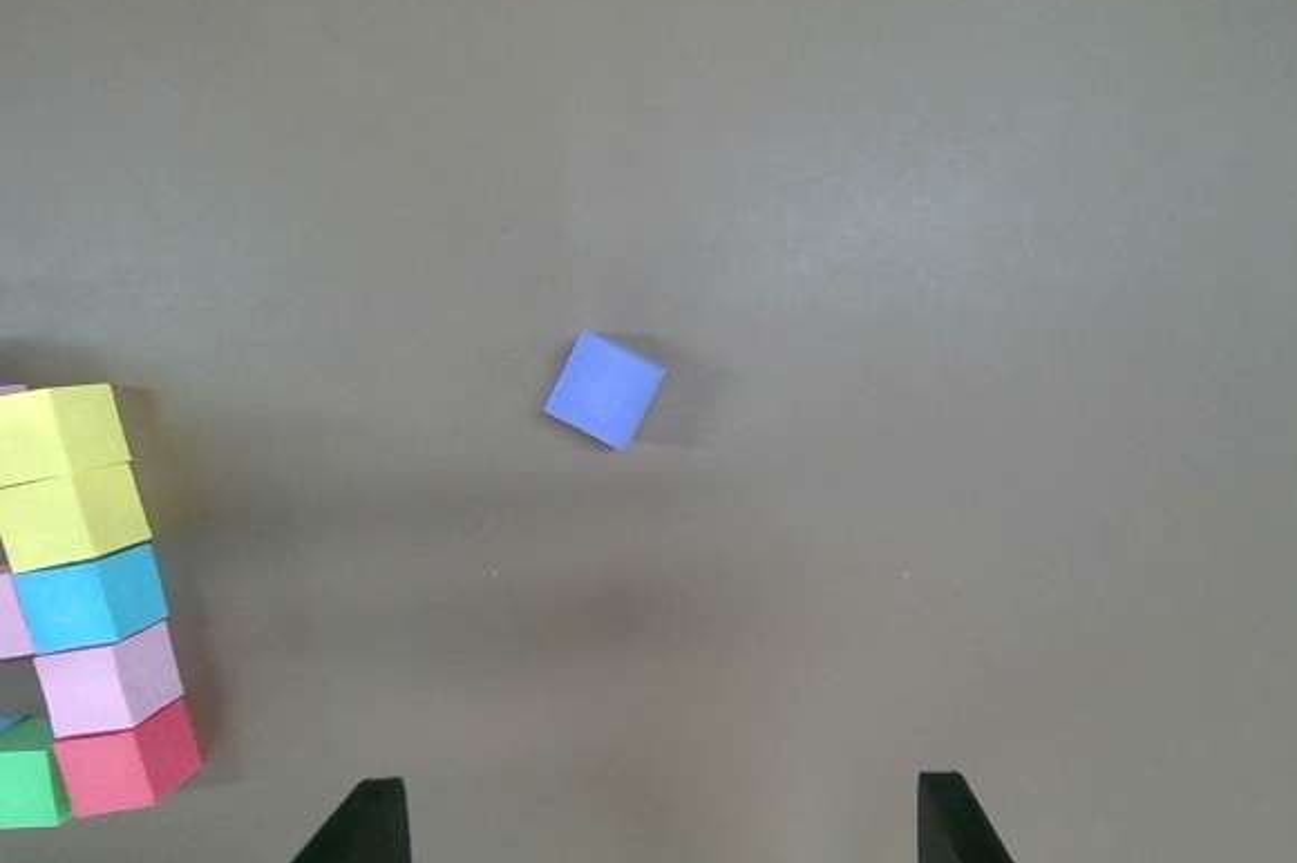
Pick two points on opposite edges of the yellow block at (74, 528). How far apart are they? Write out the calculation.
Real size ≈ 5.9 cm
Edge pixels: (64, 477), (81, 561)
Size in pixels = √((81 - 64)² + (561 - 477)²) = 86 px
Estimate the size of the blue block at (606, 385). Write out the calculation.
Real size ≈ 6.1 cm
Edge pixels: (584, 431), (625, 349)
Size in pixels = √((625 - 584)² + (431 - 349)²) = 92 px
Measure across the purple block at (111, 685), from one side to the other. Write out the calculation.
Real size ≈ 6.2 cm
Edge pixels: (101, 646), (123, 728)
Size in pixels = √((123 - 101)² + (728 - 646)²) = 85 px
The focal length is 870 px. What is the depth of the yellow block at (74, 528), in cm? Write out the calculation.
Distance from the camera = focal length × real size / size in pixels = 870 × 5.9 / 86 = 59.7 cm
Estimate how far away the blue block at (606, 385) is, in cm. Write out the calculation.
Distance from the camera = focal length × real size / size in pixels = 870 × 6.1 / 92 = 57.7 cm
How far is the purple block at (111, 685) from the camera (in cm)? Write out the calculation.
Distance from the camera = focal length × real size / size in pixels = 870 × 6.2 / 85 = 63.5 cm
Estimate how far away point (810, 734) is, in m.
0.68
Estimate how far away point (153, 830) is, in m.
0.70
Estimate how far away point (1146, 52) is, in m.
0.59
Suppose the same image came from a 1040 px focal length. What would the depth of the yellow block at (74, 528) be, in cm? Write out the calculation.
Distance from the camera = focal length × real size / size in pixels = 1040 × 5.9 / 86 = 71.3 cm
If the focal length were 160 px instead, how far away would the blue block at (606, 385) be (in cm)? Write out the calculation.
Distance from the camera = focal length × real size / size in pixels = 160 × 6.1 / 92 = 10.6 cm
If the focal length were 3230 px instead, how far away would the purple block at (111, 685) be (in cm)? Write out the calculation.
Distance from the camera = focal length × real size / size in pixels = 3230 × 6.2 / 85 = 235.6 cm
